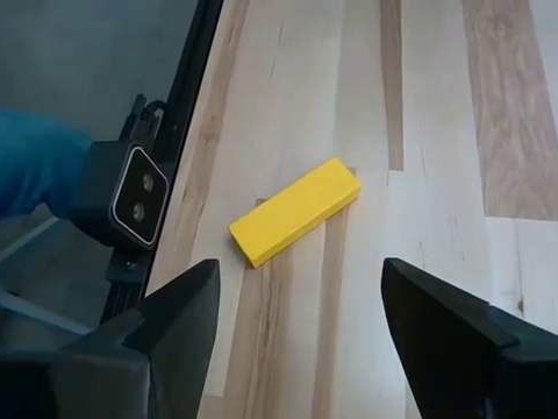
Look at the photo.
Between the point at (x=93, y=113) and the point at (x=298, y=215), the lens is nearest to the point at (x=298, y=215).
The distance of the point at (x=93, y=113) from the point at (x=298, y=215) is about 143.0cm.
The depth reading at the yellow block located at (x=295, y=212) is 20.8cm.
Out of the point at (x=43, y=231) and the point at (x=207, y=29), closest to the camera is the point at (x=207, y=29).
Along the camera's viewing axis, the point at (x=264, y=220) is 20.7cm out.
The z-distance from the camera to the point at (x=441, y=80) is 25.7cm.
